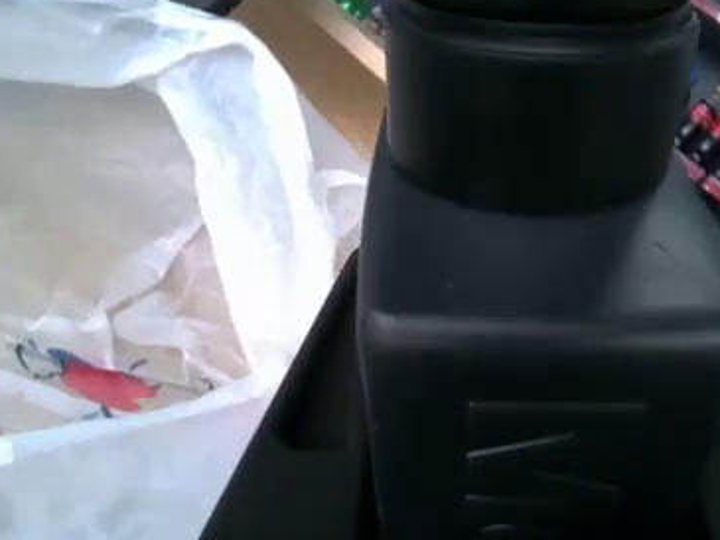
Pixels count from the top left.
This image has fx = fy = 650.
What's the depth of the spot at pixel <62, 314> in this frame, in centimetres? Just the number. 29.3
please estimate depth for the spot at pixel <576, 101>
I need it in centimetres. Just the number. 5.9
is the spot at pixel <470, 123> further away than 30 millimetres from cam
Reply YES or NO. YES
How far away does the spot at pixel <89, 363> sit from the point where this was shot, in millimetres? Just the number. 275
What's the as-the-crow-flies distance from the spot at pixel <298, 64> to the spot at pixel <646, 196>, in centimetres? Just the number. 65.2
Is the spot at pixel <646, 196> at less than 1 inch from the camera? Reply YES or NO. NO
